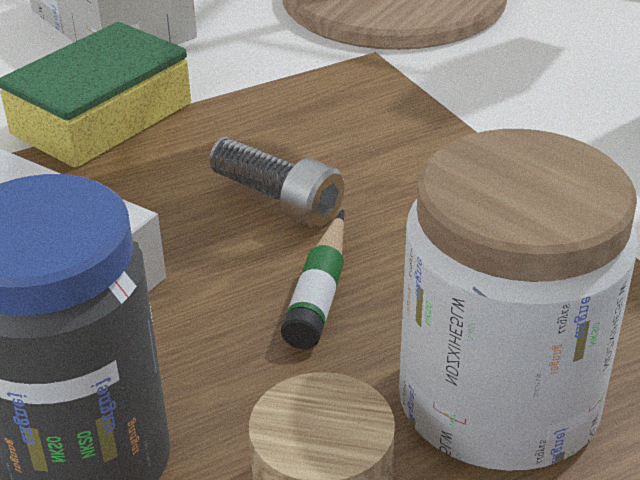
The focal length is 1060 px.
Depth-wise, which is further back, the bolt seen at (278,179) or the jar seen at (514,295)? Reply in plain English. The farther one is the bolt.
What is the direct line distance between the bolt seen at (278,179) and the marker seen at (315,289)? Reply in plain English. About 0.081m apart.
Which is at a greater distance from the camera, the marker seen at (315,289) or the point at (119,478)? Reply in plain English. The marker seen at (315,289) is further.
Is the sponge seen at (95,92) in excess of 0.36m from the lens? yes
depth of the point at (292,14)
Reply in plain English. It's 0.698m away.
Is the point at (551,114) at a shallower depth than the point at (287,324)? no
